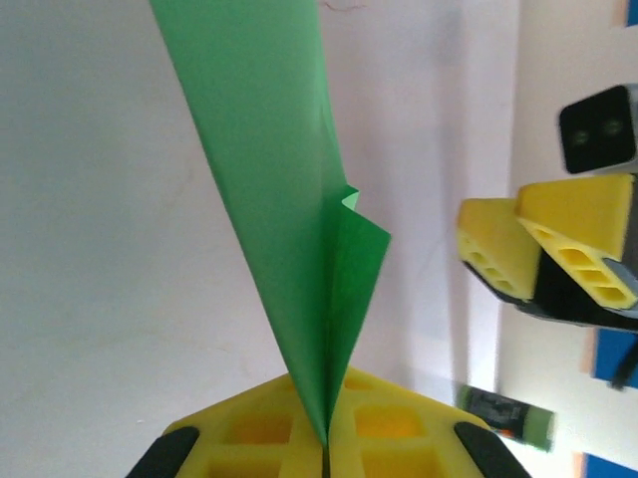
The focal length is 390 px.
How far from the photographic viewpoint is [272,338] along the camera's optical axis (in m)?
0.250

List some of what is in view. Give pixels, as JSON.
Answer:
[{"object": "paper", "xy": [284, 199]}]

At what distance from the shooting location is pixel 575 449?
0.626 metres

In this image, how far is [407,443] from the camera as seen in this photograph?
0.195 feet

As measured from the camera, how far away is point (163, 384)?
19.5 cm

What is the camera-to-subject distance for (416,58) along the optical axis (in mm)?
361

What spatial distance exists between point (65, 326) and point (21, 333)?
0.015m

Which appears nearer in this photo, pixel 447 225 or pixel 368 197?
pixel 368 197

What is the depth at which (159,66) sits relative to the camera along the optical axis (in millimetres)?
180

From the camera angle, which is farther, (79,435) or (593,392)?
(593,392)

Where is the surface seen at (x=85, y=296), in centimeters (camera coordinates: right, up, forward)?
(-9.9, -2.4, 16.4)

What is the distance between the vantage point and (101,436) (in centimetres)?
17.4

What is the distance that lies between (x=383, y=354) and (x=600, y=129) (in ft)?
0.785

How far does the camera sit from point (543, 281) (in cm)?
20.6

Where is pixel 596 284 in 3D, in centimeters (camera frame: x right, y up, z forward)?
(11.3, -1.9, 15.8)

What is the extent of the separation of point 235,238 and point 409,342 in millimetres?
243

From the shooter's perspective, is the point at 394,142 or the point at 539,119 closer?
the point at 394,142

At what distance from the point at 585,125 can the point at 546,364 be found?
548 mm
